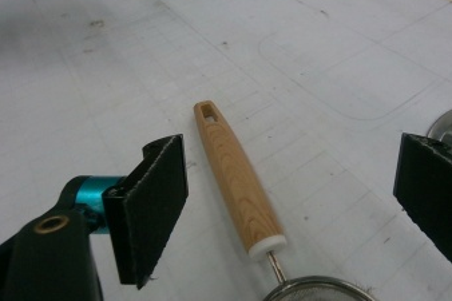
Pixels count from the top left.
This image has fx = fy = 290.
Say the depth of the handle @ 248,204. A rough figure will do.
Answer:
15cm
